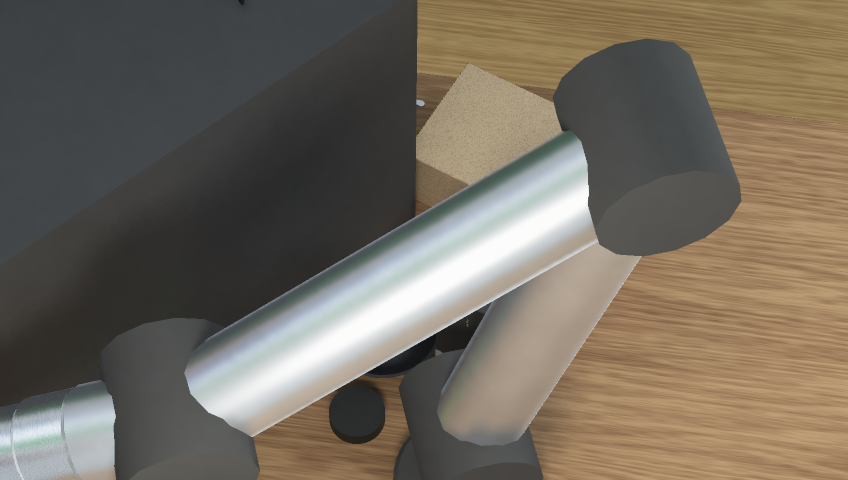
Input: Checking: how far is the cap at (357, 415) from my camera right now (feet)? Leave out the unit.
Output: 5.4
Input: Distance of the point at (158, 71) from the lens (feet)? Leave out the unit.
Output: 4.7
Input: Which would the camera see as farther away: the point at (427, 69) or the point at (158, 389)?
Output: point at (427, 69)
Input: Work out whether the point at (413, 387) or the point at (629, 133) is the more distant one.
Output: point at (413, 387)
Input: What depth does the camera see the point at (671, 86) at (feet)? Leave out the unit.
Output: 3.9
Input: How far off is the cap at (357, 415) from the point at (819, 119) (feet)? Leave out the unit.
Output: 4.2
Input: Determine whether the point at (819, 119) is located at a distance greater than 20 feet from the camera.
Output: Nope.
